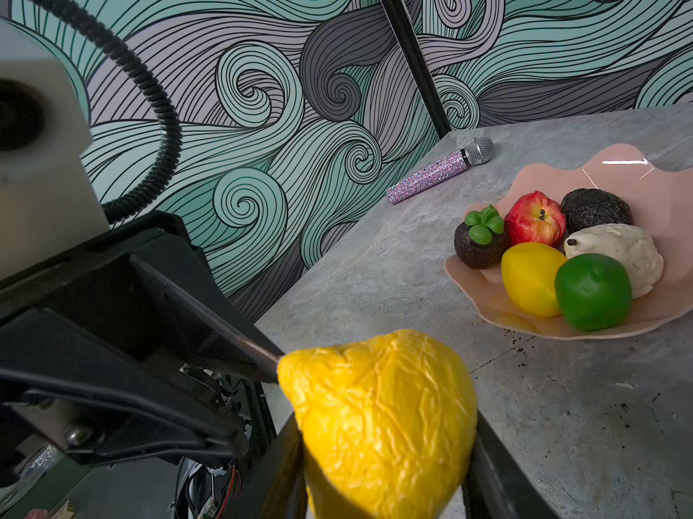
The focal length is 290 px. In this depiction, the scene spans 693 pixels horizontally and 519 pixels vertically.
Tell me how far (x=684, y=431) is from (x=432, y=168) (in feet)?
1.690

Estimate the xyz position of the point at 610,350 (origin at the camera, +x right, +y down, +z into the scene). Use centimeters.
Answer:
(23.7, 7.7, 23.4)

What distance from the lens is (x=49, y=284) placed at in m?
0.120

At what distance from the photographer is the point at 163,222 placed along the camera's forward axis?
0.164 metres

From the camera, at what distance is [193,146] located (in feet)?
2.008

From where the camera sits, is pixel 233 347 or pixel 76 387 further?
pixel 233 347

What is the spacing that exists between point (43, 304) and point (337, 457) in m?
0.114

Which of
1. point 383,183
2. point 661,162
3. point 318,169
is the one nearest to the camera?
point 661,162

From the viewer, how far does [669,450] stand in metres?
0.177

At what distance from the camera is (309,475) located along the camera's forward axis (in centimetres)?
7.7

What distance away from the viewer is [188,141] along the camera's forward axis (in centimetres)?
60.7

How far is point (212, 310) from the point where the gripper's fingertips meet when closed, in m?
0.077

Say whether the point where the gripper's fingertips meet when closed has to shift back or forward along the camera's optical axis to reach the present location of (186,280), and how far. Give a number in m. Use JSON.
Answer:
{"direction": "forward", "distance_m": 0.036}

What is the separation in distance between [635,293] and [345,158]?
0.632 metres

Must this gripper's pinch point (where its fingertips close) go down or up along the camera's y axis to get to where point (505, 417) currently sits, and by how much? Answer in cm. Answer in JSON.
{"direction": "down", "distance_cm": 8.8}

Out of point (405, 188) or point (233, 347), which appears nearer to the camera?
point (233, 347)

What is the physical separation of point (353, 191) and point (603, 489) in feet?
2.232

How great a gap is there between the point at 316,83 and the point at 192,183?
0.332 m

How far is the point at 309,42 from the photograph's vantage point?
642 millimetres

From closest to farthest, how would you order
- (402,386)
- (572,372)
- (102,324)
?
(402,386) → (102,324) → (572,372)

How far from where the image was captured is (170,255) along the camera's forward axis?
0.136 m

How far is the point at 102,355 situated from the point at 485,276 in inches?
13.37

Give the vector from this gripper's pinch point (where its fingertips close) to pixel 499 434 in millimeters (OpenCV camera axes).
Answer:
(126, 99, 155)

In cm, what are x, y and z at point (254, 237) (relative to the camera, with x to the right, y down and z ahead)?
(-20.2, -4.7, 69.7)

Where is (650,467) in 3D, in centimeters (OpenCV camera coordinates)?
(21.1, 13.7, 17.8)

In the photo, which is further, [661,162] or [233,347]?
[661,162]

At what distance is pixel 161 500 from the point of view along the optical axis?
1.539 feet
